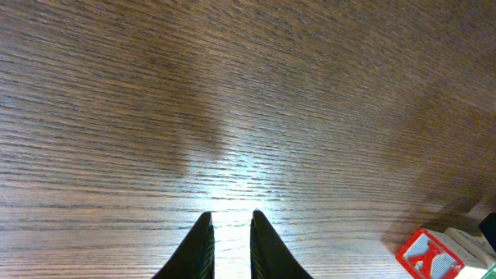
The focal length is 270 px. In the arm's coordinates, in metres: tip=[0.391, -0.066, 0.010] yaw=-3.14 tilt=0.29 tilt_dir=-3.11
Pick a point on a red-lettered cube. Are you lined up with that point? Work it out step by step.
Red-lettered cube: at (430, 254)
Where the gripper would land: (218, 190)
Error right in the picture ≈ 0.138 m
Error up in the picture ≈ -0.073 m
Picture right, in the arm's axes = (cos(yaw), sin(yaw)) = (cos(-3.14), sin(-3.14)) = (-1.000, -0.002)
Picture up, in the arm's axes = (-sin(yaw), cos(yaw)) = (0.002, -1.000)
Move = error right × picture right + error up × picture up = 0.138 × (-1.000, -0.002) + (-0.073) × (0.002, -1.000) = (-0.138, 0.073) m
Target = tip + move = (0.391, -0.066) + (-0.138, 0.073) = (0.253, 0.007) m
Length of the move = √((-0.138)² + 0.073²) = 0.156 m
Lined up (within 0.02 m)? 0.156 ≥ 0.02, so no
